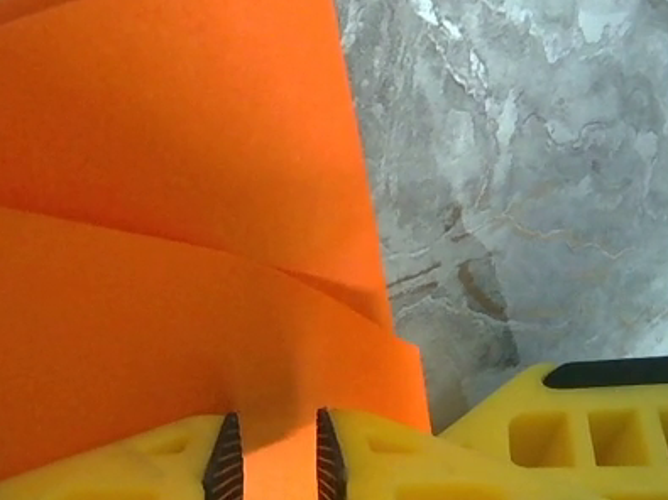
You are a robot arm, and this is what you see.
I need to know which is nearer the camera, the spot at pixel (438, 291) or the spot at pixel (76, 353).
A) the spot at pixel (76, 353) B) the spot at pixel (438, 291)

A)

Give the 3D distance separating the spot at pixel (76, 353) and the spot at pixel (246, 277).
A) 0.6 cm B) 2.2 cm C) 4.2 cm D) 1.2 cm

B)

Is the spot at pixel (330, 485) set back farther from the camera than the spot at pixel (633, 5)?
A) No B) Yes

A)

